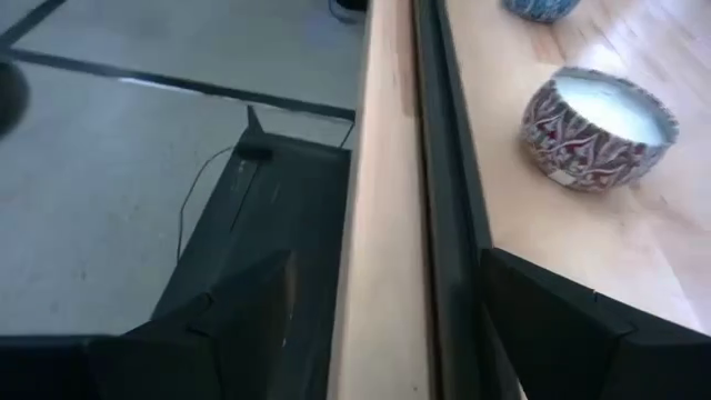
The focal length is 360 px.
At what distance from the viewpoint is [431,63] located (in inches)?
7.29

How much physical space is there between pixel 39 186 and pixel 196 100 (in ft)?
1.83

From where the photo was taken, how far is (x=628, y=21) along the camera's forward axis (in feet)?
0.96

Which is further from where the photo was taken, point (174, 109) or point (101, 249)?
point (174, 109)

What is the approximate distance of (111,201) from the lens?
3.486 feet

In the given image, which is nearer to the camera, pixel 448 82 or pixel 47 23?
pixel 448 82

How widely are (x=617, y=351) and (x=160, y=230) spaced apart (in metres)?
1.15

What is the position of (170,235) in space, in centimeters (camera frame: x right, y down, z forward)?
(-53.9, 9.2, 103.2)

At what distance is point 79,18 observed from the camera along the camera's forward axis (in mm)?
1534

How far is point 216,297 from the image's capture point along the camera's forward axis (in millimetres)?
72

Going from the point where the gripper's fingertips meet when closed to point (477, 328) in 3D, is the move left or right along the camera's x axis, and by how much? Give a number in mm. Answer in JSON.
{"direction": "right", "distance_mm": 25}

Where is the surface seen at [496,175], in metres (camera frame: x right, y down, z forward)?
(0.063, -0.013, 0.164)

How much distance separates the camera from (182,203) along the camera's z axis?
1.09 meters

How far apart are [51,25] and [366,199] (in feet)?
6.52

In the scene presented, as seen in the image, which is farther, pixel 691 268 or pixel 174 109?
pixel 174 109

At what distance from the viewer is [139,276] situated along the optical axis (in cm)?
95.3

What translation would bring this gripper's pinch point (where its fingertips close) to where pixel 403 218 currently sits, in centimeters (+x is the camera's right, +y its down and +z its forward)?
(0.7, -1.3, 2.4)

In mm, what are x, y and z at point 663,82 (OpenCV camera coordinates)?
(207, -82, 241)

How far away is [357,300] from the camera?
118mm

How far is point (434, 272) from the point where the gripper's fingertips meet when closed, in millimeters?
18

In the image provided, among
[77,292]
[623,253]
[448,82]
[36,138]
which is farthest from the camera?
[36,138]

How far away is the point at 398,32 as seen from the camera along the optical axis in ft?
0.69

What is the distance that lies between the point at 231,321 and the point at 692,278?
0.18 m

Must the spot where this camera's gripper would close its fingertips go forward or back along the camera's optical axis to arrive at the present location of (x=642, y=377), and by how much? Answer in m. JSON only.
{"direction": "back", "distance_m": 0.056}

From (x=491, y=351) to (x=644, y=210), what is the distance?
122 mm

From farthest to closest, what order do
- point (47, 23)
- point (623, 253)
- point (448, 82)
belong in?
point (47, 23), point (448, 82), point (623, 253)
